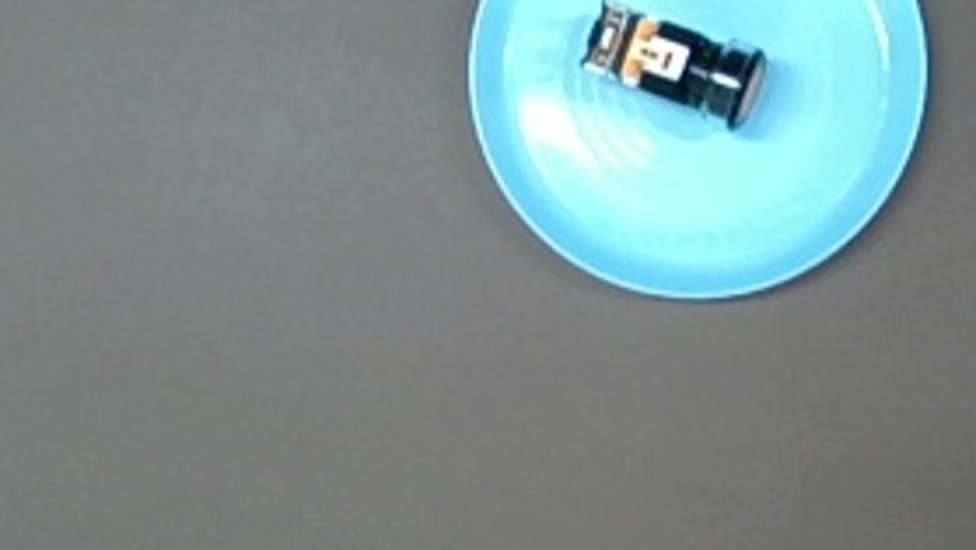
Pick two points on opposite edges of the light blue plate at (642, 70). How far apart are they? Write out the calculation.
True span ~ 18.7 cm
Edge pixels: (470, 70), (925, 70)
Apparent span = 925 - 470 = 455 px
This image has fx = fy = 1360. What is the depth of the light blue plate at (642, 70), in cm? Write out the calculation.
Distance from the camera = focal length * true span / apparent span = 1360 * 18.7 / 455 = 55.9 cm
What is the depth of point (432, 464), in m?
0.571
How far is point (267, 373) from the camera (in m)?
0.577
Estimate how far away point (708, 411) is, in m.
0.565
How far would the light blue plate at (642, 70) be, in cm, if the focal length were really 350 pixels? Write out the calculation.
Distance from the camera = focal length * true span / apparent span = 350 * 18.7 / 455 = 14.4 cm
